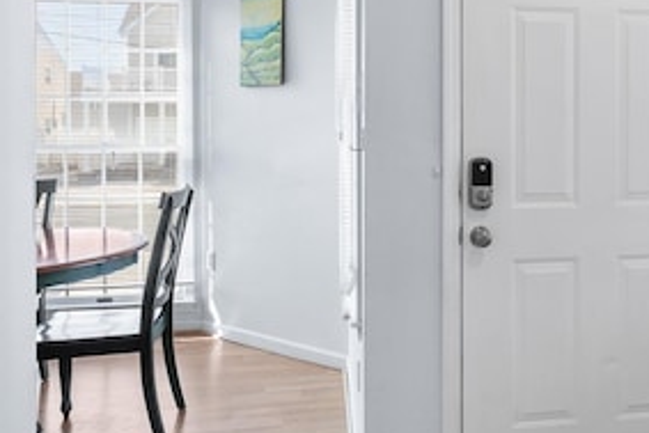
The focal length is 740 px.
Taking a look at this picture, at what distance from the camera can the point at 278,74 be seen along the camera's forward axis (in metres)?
4.30

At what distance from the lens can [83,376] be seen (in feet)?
13.7

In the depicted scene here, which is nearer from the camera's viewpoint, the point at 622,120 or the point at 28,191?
the point at 28,191

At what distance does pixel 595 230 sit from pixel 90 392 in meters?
2.61

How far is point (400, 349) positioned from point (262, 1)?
262 cm

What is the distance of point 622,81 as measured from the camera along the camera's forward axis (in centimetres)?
232

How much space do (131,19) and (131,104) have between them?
0.53 m

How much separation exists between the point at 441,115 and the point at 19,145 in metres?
1.30

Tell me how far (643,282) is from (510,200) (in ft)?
1.79

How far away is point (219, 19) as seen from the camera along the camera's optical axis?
15.3ft

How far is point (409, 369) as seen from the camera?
2.43 metres

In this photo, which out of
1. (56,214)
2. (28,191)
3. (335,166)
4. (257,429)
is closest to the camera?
(28,191)

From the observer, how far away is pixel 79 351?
3140 mm

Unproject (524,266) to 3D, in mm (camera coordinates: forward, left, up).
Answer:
(2409, -664, -168)

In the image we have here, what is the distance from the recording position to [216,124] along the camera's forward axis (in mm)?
4769

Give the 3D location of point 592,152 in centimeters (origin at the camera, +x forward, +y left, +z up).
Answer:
(236, -89, 21)

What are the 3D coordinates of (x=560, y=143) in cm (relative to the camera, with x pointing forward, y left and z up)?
(236, -78, 24)

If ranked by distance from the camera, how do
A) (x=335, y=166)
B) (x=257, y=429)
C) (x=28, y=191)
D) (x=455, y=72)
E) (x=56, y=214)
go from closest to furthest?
(x=28, y=191), (x=455, y=72), (x=257, y=429), (x=335, y=166), (x=56, y=214)

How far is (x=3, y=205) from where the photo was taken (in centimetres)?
136

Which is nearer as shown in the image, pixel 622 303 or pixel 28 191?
pixel 28 191

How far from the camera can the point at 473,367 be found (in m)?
2.42

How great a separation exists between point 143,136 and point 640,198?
3.36m

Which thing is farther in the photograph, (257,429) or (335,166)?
(335,166)
